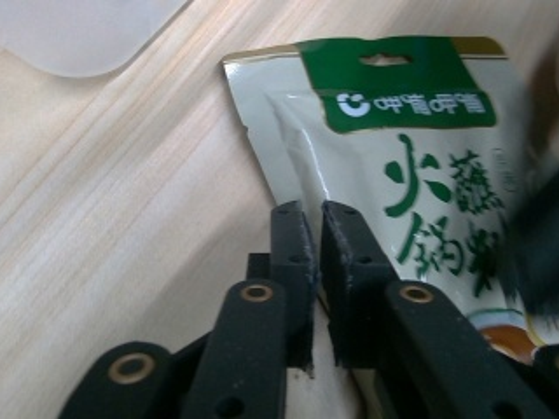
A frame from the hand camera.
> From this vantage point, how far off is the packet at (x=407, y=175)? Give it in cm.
12.2 centimetres.
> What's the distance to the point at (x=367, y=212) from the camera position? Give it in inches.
4.5 inches.
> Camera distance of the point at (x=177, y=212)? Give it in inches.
5.0 inches.
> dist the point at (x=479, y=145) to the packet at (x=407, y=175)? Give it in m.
0.036 metres.
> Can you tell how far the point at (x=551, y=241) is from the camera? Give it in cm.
10.7 centimetres.
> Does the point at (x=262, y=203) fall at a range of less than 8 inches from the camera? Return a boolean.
True
